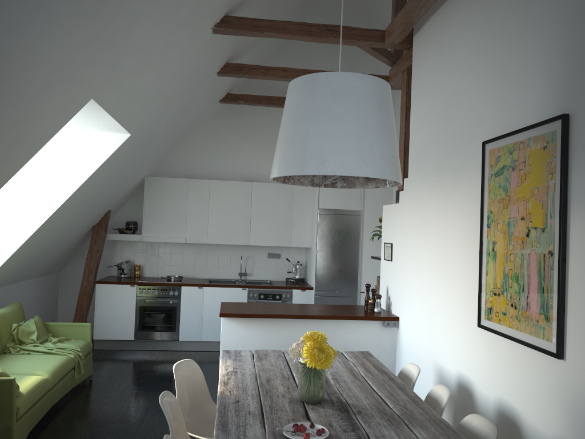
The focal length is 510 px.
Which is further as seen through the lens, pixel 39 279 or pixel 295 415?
pixel 39 279

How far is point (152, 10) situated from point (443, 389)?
304cm

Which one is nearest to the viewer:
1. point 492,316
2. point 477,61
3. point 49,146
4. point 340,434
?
point 340,434

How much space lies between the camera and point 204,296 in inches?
270

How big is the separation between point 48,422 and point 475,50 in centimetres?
443

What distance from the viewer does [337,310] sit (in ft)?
16.6

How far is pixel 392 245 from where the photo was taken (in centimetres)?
508

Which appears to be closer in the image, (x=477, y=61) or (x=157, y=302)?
(x=477, y=61)

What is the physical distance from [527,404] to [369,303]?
7.81 ft

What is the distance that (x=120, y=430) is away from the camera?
4145 mm

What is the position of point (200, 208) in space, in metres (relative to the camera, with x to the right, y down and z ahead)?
(-1.30, -0.15, 7.15)

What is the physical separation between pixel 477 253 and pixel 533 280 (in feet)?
2.20

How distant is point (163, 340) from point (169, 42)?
13.6 feet

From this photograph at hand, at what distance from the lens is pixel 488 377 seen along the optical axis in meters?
3.11

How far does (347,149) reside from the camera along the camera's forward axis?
2364 mm

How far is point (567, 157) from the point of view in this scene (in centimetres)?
244

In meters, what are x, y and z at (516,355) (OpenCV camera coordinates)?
(1.25, 0.75, 2.82)

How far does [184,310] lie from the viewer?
6.83 metres

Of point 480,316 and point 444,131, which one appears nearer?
point 480,316

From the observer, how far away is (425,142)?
4.32 m

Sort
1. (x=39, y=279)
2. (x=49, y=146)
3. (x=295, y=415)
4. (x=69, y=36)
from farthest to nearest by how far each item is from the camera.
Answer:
(x=39, y=279) > (x=49, y=146) > (x=69, y=36) > (x=295, y=415)

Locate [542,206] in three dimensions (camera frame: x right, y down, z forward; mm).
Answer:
(1280, -69, 2596)

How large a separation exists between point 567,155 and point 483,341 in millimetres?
1321
